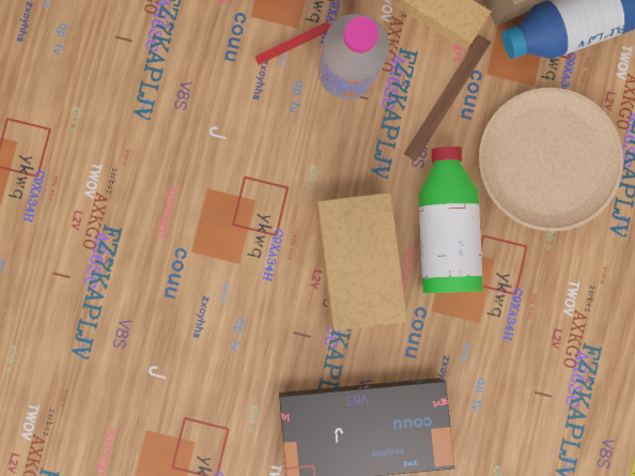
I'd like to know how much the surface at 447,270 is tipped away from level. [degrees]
~19 deg.
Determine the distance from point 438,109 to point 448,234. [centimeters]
~14.2 centimeters.
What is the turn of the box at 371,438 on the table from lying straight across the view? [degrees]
~5 deg.
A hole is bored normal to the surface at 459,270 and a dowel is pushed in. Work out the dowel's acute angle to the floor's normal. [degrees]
~3 deg.
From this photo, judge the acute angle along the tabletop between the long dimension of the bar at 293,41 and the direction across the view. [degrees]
~26 deg.
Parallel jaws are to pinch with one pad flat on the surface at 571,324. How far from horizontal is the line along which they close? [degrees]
~90 deg.
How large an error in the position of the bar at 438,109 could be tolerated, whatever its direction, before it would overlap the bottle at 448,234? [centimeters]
~1.6 centimeters.
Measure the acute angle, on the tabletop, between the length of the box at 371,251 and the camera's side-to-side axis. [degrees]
~83 deg.
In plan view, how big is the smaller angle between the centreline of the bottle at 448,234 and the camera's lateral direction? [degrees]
~88 deg.
